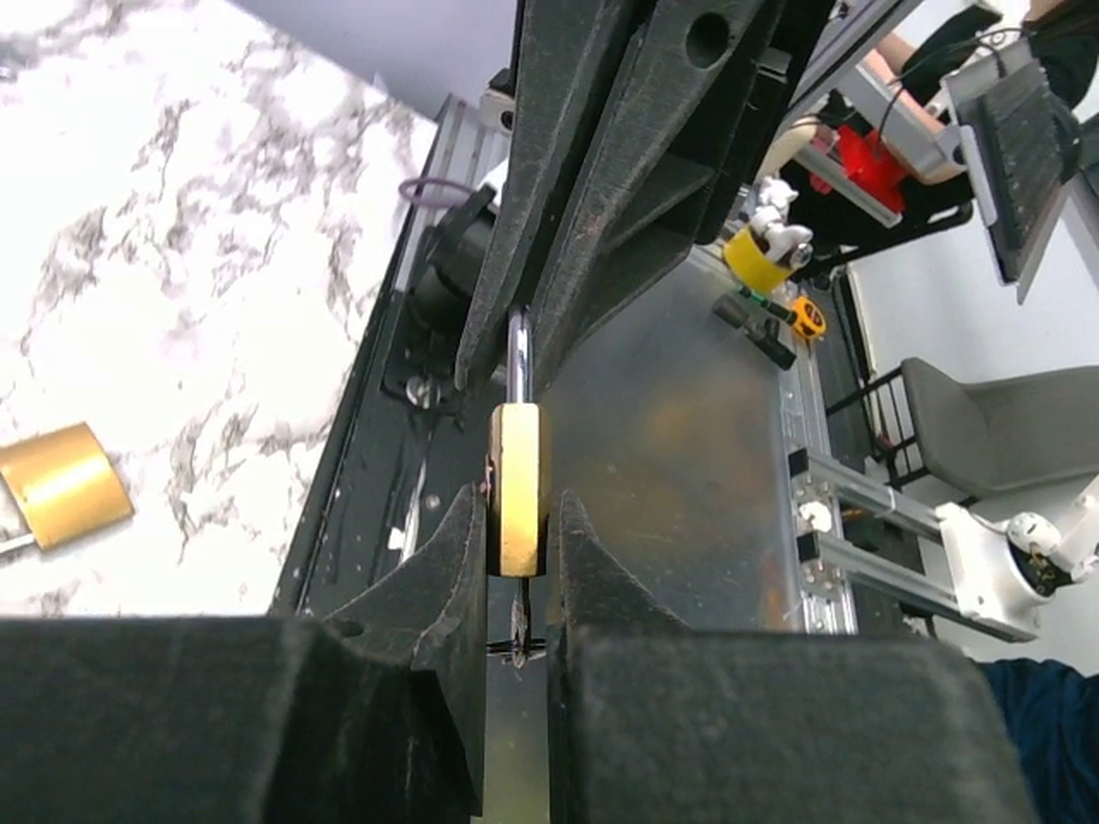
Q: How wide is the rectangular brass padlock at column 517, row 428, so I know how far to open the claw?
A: about 10 millimeters
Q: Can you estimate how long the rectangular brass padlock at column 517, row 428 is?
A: about 32 millimeters
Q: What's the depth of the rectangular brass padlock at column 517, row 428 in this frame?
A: about 126 millimeters
